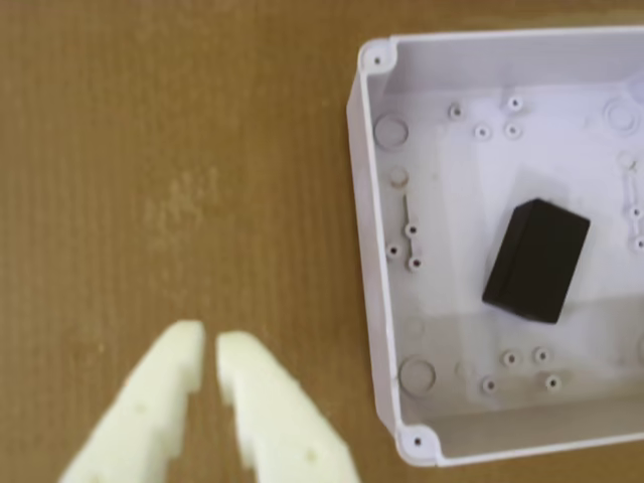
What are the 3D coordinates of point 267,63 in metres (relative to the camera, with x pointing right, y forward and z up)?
(-0.020, 0.301, 0.058)

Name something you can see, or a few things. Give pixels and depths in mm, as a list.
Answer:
- block [536,261]: 277 mm

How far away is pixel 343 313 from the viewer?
29.1 centimetres

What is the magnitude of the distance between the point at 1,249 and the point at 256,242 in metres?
0.09

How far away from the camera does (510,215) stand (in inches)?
11.62

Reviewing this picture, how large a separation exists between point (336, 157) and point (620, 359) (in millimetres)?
116

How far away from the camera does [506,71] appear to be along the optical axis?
0.954 feet

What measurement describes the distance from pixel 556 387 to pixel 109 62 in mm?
186

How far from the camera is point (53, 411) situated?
0.936 ft

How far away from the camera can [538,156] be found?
0.985 ft

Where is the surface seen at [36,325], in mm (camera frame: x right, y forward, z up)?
(-95, 290, -32)

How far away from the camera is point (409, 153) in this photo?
295mm

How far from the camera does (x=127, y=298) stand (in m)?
0.29

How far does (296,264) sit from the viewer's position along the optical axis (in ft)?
0.96

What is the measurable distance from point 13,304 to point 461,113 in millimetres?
164
